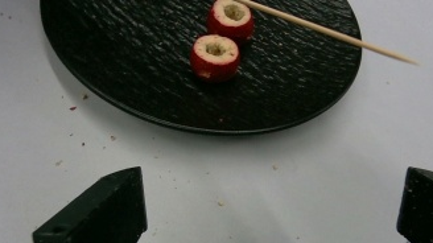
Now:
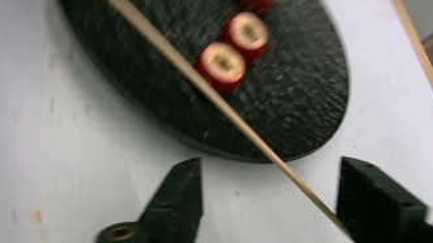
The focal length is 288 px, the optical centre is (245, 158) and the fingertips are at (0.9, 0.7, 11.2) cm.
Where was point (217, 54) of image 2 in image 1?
[207, 45]
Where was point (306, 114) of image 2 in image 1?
[320, 67]
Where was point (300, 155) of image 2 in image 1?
[324, 108]
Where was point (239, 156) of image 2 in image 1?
[260, 129]
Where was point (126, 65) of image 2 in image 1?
[131, 82]
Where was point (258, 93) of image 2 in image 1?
[263, 66]
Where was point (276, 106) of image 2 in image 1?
[286, 71]
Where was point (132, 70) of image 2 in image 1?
[138, 84]
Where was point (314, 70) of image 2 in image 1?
[315, 23]
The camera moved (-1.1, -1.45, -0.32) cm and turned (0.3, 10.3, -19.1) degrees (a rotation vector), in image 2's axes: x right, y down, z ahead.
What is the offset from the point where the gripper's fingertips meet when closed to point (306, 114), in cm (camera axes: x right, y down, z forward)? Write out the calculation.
Match in image 1: (320, 67)
Lens distortion: small
With the camera's turn undone = (320, 67) rotated by (-0.3, -10.3, 19.1) degrees = (292, 92)
Shift in y = 92 - 114 = -22 px
Pixels from centre = 92 - 158 = -66 px
Depth = (focal length * move down - pixels from centre * move ahead) / shift = (288 * (-1.45) - (-66) * (-0.32)) / (-22) = (-417.6 - 21.12) / (-22) = -438.72 / (-22) = 19.9 cm
Right of the camera = (x - centre x) * depth / focal length = (306 - 245) * 19.9 / 288 = 4.2 cm
Down from the camera = (y - centre y) * depth / focal length = (114 - 158) * 19.9 / 288 = -3.0 cm
Offset = (right, down, depth) - fingertips = (4.2, -3.0, 19.9) - (0.9, 0.7, 11.2) = (3.3, -3.7, 8.7) cm
Between the fingers? no
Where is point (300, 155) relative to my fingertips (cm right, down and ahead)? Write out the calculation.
Match in image 1: (324, 108)
Lens distortion: small
With the camera's turn undone = (324, 108) rotated by (-0.3, -10.3, 19.1) degrees = (282, 130)
Shift in y = 130 - 155 = -25 px
Pixels from centre = 130 - 158 = -28 px
Depth = (focal length * move down - pixels from centre * move ahead) / shift = (288 * (-1.45) - (-28) * (-0.32)) / (-25) = (-417.6 - 8.96) / (-25) = -426.56 / (-25) = 17.1 cm
Right of the camera = (x - centre x) * depth / focal length = (300 - 245) * 17.1 / 288 = 3.3 cm
Down from the camera = (y - centre y) * depth / focal length = (155 - 158) * 17.1 / 288 = -0.2 cm
Offset = (right, down, depth) - fingertips = (3.3, -0.2, 17.1) - (0.9, 0.7, 11.2) = (2.4, -0.9, 5.9) cm
Between the fingers? no
